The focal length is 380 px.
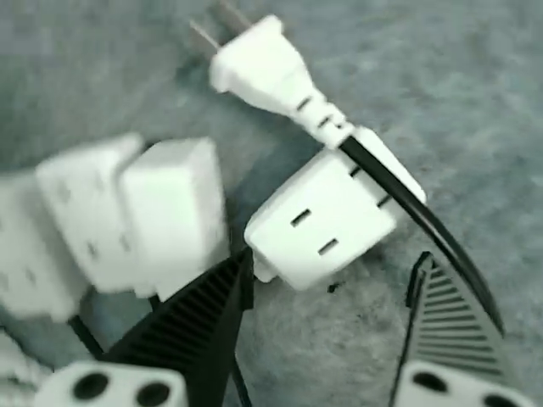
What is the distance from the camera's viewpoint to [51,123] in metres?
0.128

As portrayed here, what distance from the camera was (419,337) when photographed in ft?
0.279

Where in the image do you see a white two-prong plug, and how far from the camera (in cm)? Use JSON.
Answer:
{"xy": [254, 64], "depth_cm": 9.9}

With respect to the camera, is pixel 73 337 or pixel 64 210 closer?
pixel 64 210

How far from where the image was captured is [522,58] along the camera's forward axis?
4.15 inches

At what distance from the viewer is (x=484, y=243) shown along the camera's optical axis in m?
0.126

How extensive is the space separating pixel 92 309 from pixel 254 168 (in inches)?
3.54

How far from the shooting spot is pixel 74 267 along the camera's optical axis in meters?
0.136

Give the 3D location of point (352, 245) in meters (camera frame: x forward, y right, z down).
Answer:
(0.114, 0.026, 0.014)

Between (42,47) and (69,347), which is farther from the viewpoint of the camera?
(69,347)

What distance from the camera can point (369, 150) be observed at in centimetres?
10.1

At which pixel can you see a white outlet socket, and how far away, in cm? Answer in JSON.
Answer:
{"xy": [327, 220], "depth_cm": 11.1}

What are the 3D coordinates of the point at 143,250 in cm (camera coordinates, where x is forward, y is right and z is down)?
(11.5, -3.6, 1.5)

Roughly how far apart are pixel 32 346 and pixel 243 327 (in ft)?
0.315

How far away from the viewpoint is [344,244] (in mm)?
114

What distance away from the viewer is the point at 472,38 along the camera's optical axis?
105mm

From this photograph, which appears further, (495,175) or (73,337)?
(73,337)

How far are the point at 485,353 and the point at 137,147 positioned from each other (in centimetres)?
10.8

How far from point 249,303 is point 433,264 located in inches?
2.22
